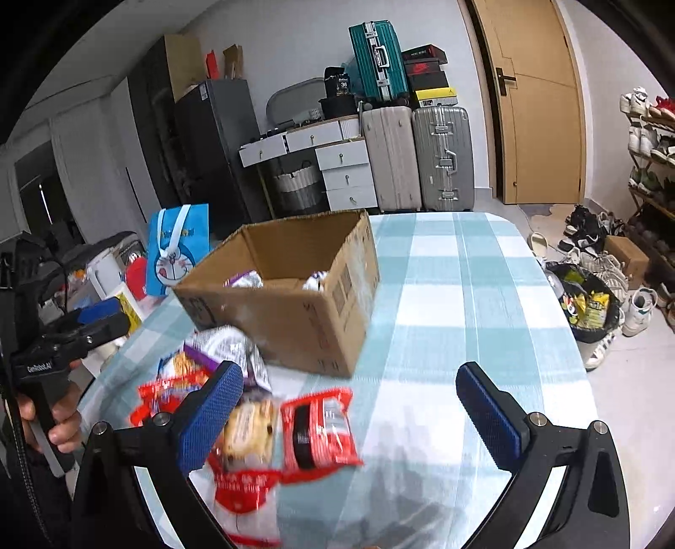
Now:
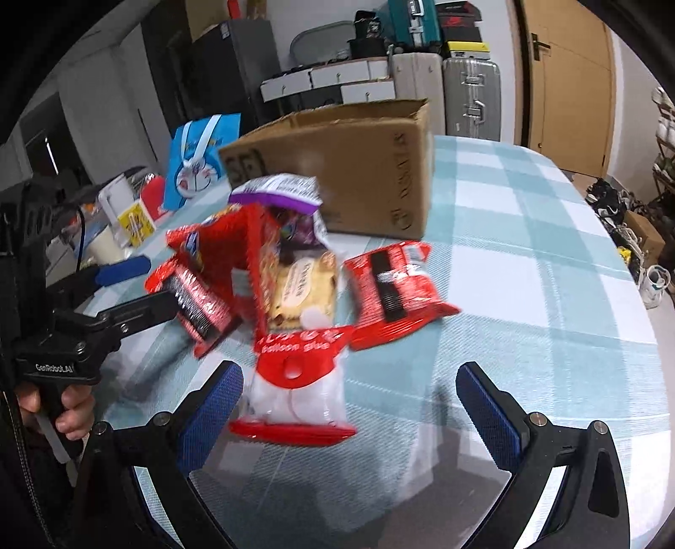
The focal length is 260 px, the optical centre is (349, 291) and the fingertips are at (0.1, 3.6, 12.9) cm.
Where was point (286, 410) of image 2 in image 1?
[235, 528]
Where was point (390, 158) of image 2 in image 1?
[307, 320]
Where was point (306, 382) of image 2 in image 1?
[247, 511]
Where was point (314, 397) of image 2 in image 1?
[253, 524]
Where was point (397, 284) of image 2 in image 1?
[310, 444]
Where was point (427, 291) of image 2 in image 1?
[340, 447]
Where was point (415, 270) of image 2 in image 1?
[329, 428]
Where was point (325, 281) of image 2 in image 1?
[263, 429]
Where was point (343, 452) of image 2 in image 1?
out of view
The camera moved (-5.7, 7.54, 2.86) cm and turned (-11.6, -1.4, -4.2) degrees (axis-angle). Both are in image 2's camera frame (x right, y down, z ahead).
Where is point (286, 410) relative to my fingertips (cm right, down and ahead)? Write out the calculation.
In image 1: (235, 528)
Lens distortion: too large to triangulate
Depth by eye ≈ 11.4 cm
Right of the camera ≈ -3.1 cm
Down from the camera ≈ 5.7 cm
From the fingertips = (right, down, depth) − fingertips = (-3.1, 5.7, 11.4) − (0.1, 3.6, 12.9) = (-3.2, 2.1, -1.5) cm
Is that point where the fingertips would close? maybe
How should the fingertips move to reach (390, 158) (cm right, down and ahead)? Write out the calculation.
In image 1: (307, 320)
Lens distortion: too large to triangulate
Depth by eye ≈ 16.5 cm
Right of the camera ≈ 2.9 cm
Down from the camera ≈ -9.4 cm
From the fingertips = (right, down, depth) − fingertips = (2.9, -9.4, 16.5) − (0.1, 3.6, 12.9) = (2.8, -13.0, 3.6) cm
Is that point where the fingertips would close? no
